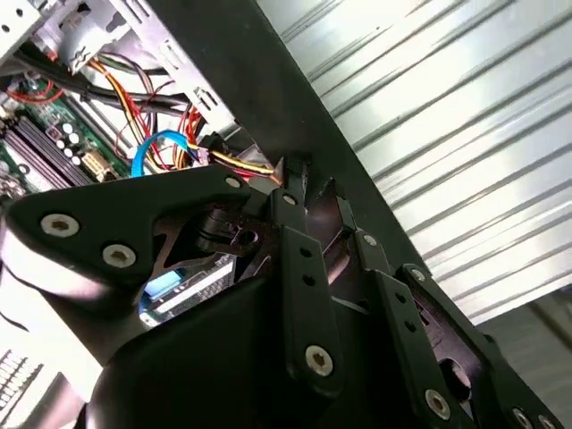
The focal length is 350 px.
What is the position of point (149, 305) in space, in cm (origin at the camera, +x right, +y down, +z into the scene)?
(-9.1, 6.2, 23.6)

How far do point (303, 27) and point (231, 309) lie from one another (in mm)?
289

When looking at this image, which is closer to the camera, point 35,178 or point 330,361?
point 330,361

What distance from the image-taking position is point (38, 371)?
40.5 centimetres

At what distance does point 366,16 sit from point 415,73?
6.7 centimetres

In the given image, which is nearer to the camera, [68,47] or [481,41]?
[68,47]

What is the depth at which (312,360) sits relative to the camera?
0.208 ft

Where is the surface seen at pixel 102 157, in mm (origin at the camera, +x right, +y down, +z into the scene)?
(-172, -52, 330)

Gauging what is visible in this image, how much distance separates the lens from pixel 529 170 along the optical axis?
0.363 meters

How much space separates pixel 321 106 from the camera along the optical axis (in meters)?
0.159

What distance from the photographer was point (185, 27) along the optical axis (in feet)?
0.470

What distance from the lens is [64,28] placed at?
0.245 meters

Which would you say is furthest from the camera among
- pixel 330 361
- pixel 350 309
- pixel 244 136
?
pixel 244 136

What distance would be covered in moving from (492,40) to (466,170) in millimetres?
121

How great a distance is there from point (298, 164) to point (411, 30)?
226 mm

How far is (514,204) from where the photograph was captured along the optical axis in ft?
1.249

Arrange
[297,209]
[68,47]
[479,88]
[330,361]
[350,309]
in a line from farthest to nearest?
[479,88], [68,47], [297,209], [350,309], [330,361]

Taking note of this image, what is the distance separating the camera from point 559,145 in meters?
0.351

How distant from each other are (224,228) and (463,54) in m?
0.307

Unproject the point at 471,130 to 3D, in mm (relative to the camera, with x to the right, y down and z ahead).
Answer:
(183, -80, 344)

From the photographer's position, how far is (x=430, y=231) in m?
0.396

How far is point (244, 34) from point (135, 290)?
118 mm

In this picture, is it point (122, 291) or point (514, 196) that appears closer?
point (122, 291)
